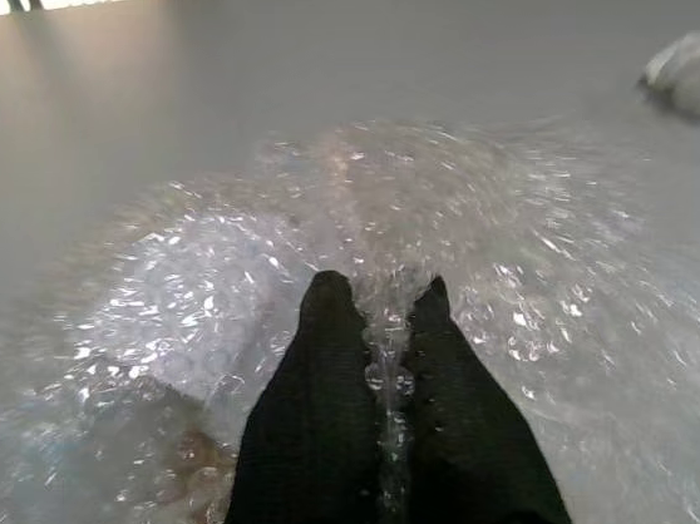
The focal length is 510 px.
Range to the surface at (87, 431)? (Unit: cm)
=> 13.2 cm
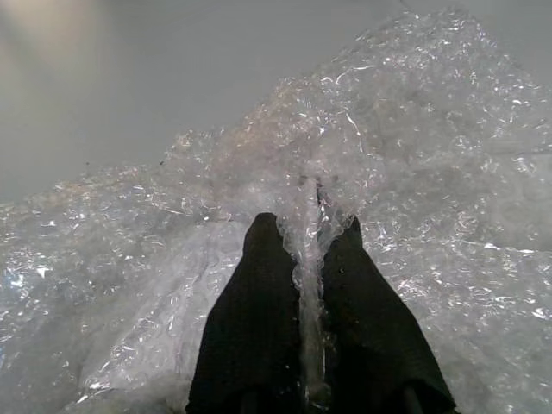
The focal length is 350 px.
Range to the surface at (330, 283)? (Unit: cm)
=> 6.4 cm
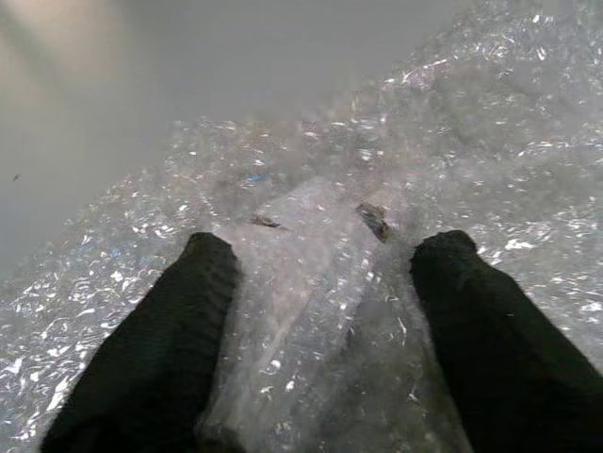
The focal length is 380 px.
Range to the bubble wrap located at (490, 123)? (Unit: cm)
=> 11.7 cm
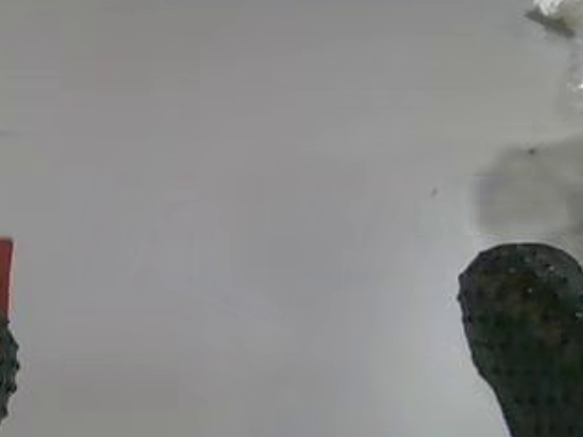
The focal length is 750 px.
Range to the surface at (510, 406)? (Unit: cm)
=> 9.5 cm
